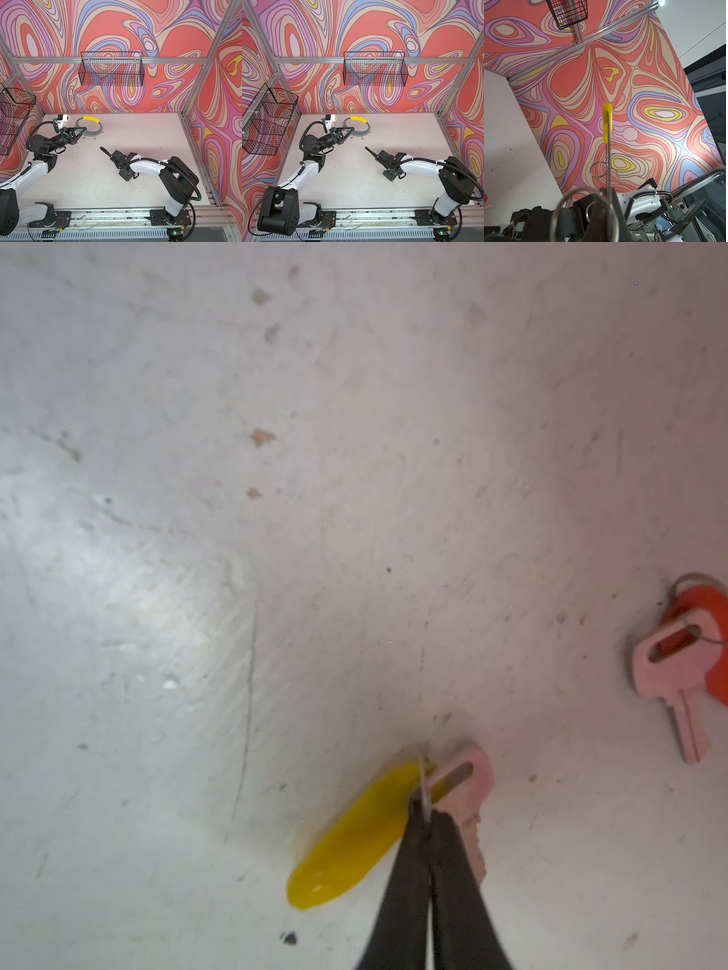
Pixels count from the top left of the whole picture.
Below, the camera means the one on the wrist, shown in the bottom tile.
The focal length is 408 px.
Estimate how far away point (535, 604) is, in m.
0.10
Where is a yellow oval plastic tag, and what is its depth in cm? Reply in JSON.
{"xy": [353, 837], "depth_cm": 10.1}
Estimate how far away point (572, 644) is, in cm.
10.4
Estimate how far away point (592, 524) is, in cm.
9.5
